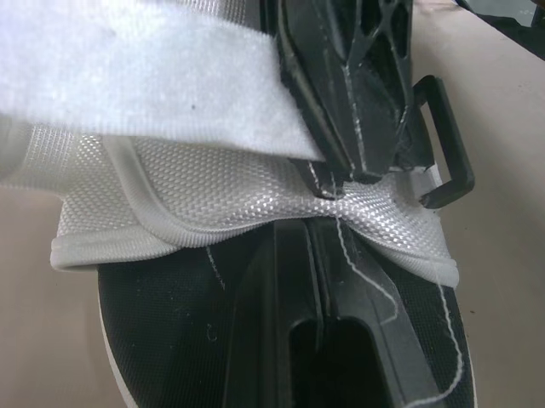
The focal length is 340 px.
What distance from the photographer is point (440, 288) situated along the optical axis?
8.0cm

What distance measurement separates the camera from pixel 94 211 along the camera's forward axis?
87 mm

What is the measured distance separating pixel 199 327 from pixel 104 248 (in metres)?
0.031

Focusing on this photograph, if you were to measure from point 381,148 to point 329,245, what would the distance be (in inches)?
0.83

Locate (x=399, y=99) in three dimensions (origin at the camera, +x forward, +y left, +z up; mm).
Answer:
(62, -23, 20)

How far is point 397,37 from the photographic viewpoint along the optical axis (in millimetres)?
67

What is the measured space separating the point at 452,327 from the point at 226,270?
5.5 cm

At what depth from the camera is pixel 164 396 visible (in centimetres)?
7.5

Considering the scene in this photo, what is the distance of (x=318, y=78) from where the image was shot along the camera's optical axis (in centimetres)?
5.8

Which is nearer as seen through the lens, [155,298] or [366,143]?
[366,143]

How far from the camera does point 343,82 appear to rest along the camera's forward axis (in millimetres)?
60

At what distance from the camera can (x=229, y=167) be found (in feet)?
0.232

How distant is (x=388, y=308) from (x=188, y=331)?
0.156 ft

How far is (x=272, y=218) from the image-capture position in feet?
0.239

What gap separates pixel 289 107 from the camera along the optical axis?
5.8 centimetres

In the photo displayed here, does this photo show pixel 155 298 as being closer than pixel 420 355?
No

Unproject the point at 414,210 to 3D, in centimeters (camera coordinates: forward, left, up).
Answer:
(8.3, -3.5, -0.2)

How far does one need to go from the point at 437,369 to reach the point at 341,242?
0.116 ft

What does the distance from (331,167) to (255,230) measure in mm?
25

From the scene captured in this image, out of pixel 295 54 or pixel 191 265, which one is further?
pixel 191 265

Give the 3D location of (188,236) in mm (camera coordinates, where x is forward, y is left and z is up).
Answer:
(77, 20, -8)
